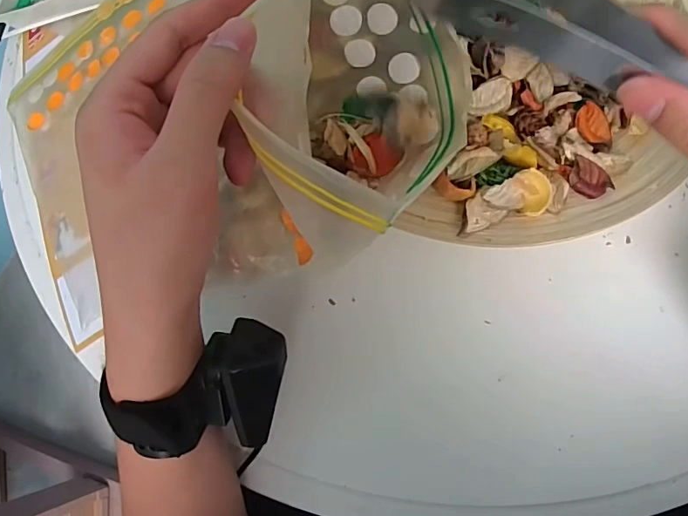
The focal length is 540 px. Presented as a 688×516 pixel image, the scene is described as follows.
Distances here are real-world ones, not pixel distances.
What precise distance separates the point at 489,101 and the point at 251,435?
0.21 meters

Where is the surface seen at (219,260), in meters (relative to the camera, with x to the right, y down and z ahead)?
(-0.066, -0.001, 0.279)

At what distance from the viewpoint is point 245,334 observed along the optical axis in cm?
24.8

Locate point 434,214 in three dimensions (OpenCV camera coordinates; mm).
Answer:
(45, -22, 271)

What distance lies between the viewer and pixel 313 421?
305 mm

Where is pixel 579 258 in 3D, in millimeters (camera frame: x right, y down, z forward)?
(138, -2, 295)

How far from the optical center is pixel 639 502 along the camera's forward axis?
27.0 cm

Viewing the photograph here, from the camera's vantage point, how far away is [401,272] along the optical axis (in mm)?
311

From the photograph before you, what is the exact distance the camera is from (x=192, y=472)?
0.27 meters

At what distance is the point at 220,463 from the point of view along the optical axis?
0.28 meters

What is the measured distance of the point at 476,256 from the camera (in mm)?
302

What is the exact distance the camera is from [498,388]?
291 millimetres

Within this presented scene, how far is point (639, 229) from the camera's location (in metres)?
0.29

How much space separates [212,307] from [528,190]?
0.631 feet
